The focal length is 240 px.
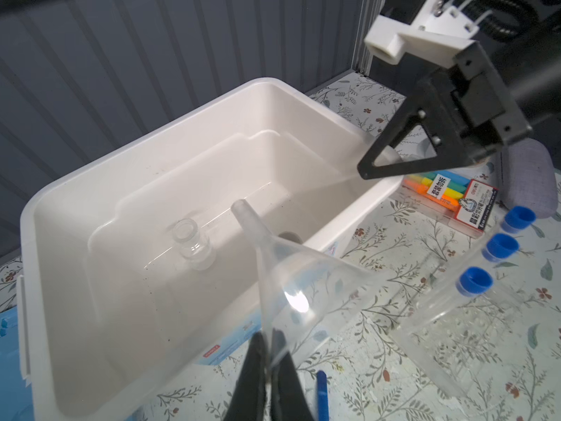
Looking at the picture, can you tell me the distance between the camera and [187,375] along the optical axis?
28.7 cm

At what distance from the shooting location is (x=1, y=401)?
27.6 cm

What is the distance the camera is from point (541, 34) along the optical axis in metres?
0.159

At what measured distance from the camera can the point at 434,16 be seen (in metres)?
0.186

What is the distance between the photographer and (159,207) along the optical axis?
32.9cm

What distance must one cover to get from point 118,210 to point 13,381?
0.818 feet

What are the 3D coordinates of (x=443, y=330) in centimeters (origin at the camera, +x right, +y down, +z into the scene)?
(19.8, 13.7, 30.2)

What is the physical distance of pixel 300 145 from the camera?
332mm

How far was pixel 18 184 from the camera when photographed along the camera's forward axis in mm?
371

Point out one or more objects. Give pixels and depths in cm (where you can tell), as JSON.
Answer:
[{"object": "bin", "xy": [50, 204], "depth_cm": 23.5}, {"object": "clear funnel", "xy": [293, 277]}]

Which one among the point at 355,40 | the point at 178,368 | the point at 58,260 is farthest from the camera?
the point at 355,40

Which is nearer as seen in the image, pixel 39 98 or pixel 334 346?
pixel 334 346

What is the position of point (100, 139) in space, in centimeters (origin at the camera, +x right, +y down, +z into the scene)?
(-32.5, -12.0, 40.8)

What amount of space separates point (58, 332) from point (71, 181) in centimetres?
14.7

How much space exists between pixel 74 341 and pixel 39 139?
0.349 m

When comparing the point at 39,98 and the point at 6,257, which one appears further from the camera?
the point at 6,257

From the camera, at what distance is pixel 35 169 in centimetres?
37.4

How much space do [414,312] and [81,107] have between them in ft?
1.850
